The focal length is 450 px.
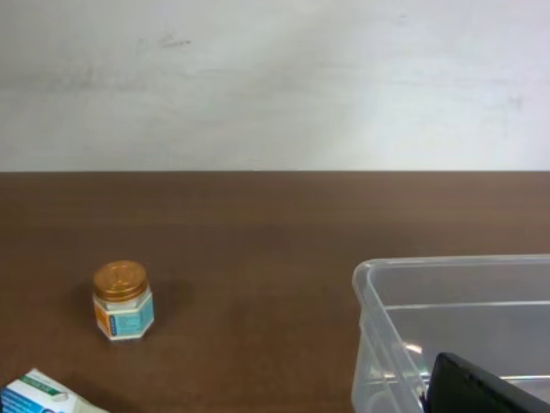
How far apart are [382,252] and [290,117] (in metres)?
0.23

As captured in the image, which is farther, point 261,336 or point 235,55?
point 235,55

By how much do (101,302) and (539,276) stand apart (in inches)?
11.52

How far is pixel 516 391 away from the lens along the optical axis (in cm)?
8.0

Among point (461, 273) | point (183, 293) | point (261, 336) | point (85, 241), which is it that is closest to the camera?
point (461, 273)

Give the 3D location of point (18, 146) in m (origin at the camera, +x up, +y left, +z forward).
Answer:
(0.083, 0.352, 0.575)

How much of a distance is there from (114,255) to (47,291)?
0.07m

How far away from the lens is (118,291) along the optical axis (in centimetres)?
30.9

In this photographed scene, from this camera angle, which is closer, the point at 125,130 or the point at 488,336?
the point at 488,336

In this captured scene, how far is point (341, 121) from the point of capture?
2.038 feet

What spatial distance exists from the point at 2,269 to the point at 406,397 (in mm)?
374

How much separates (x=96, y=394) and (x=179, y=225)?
233 millimetres

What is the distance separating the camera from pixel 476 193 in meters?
0.61

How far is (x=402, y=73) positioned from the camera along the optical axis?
1.975 ft

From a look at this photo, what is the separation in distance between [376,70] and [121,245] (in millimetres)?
387

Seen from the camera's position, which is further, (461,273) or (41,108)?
(41,108)

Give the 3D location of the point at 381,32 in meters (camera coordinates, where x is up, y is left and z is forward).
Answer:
(0.213, -0.128, 0.575)

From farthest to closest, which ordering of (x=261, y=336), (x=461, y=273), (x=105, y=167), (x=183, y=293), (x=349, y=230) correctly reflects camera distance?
(x=105, y=167) → (x=349, y=230) → (x=183, y=293) → (x=261, y=336) → (x=461, y=273)

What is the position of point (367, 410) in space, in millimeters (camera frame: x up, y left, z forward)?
(-130, -58, 289)

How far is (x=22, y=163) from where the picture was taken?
0.59 m

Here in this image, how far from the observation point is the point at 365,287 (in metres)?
0.26

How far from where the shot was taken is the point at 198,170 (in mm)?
626

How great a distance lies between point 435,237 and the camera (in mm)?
504
